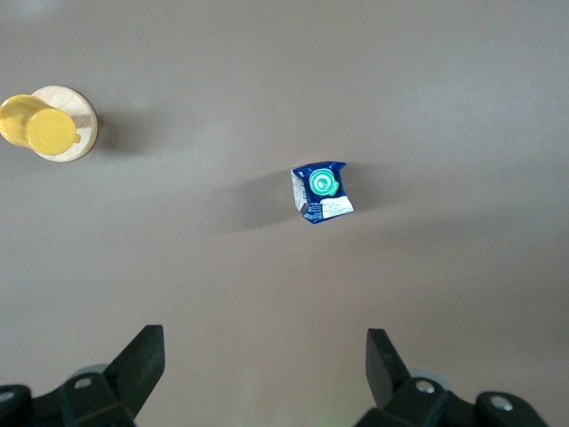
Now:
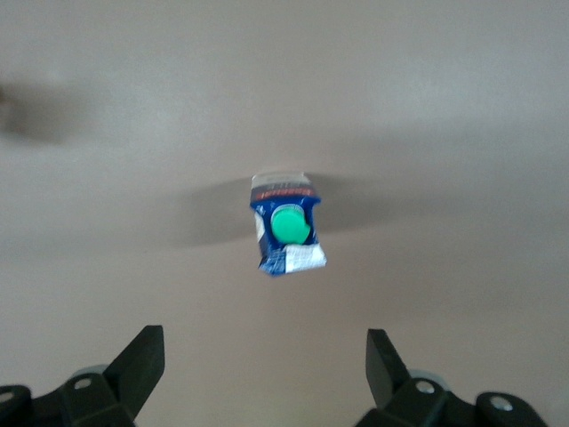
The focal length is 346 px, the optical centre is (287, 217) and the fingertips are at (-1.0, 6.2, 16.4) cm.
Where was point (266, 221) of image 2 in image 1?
[305, 182]
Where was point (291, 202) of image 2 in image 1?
[323, 167]
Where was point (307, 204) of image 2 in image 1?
[335, 166]
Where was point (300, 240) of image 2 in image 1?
[332, 192]
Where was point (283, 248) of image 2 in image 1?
[319, 202]
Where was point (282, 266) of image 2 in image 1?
[320, 215]
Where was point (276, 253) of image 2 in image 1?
[314, 205]
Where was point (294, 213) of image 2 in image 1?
[326, 174]
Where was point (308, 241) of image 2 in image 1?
[338, 193]
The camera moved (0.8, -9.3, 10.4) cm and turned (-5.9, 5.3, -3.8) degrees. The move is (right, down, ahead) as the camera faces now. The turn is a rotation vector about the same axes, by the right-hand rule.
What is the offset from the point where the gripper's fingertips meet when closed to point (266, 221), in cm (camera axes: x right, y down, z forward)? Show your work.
Same point in image 1: (305, 182)
Lens distortion: small
Corrected for the turn = (305, 182) rotated by (5.9, -5.3, 3.8) degrees = (277, 146)
Disparity in y = 146 - 221 = -75 px
Pixels from centre = 146 - 217 = -71 px
Depth = (focal length * move down - pixels from centre * move ahead) / disparity = (346 * (-9.3) - (-71) * 10.4) / (-75) = (-3217.8 - (-738.4)) / (-75) = -2479.4 / (-75) = 33.1 cm
Right of the camera = (x - centre x) * depth / focal length = (266 - 287) * 33.1 / 346 = -2.0 cm
Down from the camera = (y - centre y) * depth / focal length = (221 - 217) * 33.1 / 346 = 0.4 cm
From the fingertips = (right, down, depth) - fingertips = (-2.0, 0.4, 33.1) - (-1.0, 6.2, 16.4) = (-1.0, -5.8, 16.7) cm
Is that point where the fingertips would close? no
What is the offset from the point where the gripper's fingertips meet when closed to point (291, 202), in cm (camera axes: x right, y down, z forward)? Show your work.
Same point in image 1: (323, 167)
Lens distortion: small
Corrected for the turn = (323, 167) rotated by (5.9, -5.3, 3.8) degrees = (296, 132)
Disparity in y = 132 - 202 = -70 px
Pixels from centre = 132 - 217 = -85 px
Depth = (focal length * move down - pixels from centre * move ahead) / disparity = (346 * (-9.3) - (-85) * 10.4) / (-70) = (-3217.8 - (-884)) / (-70) = -2333.8 / (-70) = 33.3 cm
Right of the camera = (x - centre x) * depth / focal length = (291 - 287) * 33.3 / 346 = 0.4 cm
Down from the camera = (y - centre y) * depth / focal length = (202 - 217) * 33.3 / 346 = -1.4 cm
From the fingertips = (right, down, depth) - fingertips = (0.4, -1.4, 33.3) - (-1.0, 6.2, 16.4) = (1.4, -7.6, 16.9) cm
Is that point where the fingertips would close? no
